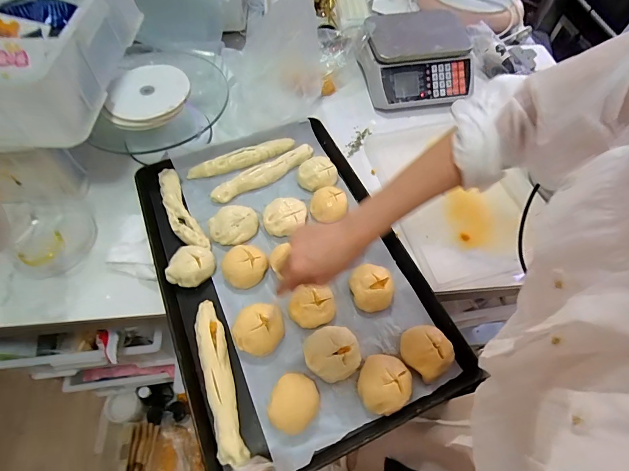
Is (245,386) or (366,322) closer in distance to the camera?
(245,386)

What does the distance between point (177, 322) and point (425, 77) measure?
735 millimetres

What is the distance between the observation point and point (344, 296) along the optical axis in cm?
56.7

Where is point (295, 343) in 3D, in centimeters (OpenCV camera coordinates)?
(-3.0, 17.2, 55.7)

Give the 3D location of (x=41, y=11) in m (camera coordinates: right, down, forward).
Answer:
(-0.487, -0.399, 0.624)

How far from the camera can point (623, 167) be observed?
0.221 meters

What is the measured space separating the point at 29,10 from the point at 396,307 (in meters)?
0.827

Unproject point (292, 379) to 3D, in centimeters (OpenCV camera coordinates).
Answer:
(-3.1, 20.4, 49.5)

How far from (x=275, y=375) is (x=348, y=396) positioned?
11.5cm

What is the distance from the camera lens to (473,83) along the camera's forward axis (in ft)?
2.703

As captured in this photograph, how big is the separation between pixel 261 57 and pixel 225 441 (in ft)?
2.439

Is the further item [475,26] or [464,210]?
[475,26]

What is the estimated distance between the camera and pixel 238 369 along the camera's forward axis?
52.3cm

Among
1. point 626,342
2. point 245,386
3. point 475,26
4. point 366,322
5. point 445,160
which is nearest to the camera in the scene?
point 626,342

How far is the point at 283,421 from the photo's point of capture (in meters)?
0.460

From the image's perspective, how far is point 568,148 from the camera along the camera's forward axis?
0.293 m

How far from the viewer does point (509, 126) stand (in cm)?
34.5

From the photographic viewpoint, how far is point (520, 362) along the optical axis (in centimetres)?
27.9

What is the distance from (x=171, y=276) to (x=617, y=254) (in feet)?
1.835

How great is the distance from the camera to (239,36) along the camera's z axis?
104.3 cm

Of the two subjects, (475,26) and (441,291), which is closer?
(441,291)

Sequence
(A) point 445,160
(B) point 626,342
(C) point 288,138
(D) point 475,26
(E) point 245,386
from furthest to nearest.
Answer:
1. (D) point 475,26
2. (C) point 288,138
3. (E) point 245,386
4. (A) point 445,160
5. (B) point 626,342

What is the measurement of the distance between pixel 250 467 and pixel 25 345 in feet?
2.113
